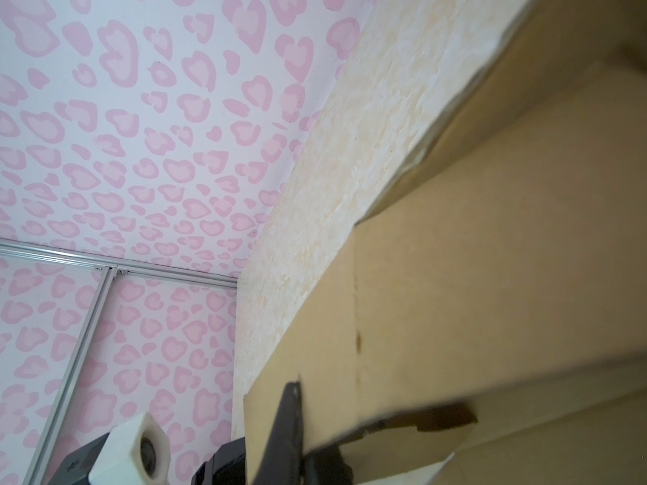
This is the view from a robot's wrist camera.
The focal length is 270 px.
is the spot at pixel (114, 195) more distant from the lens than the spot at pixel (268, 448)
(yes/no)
yes
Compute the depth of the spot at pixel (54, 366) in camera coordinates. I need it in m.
approximately 0.625 meters
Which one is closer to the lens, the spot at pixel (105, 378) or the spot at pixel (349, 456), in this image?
the spot at pixel (349, 456)
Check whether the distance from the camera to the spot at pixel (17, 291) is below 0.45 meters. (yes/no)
no
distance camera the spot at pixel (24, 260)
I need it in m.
approximately 0.702 meters
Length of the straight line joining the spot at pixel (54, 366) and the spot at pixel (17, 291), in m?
approximately 0.227 meters
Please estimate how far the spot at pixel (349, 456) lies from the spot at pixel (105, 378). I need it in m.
approximately 0.870 meters
